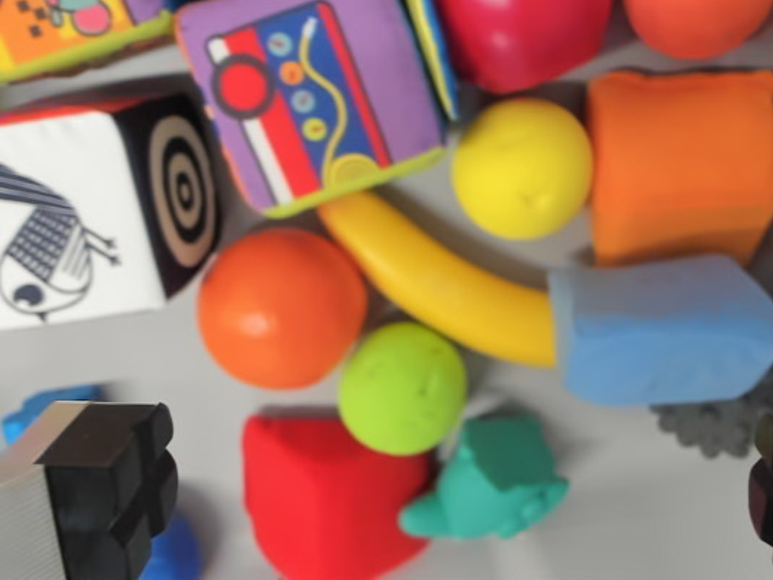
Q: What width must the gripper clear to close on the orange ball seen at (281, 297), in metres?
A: About 0.064 m
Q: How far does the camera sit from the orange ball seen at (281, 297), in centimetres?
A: About 30.5 cm
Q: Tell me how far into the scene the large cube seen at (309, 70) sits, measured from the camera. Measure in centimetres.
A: About 26.4 cm
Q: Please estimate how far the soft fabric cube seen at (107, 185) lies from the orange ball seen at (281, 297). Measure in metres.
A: About 0.075 m
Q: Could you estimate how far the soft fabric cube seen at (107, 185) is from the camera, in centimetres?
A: About 27.4 cm
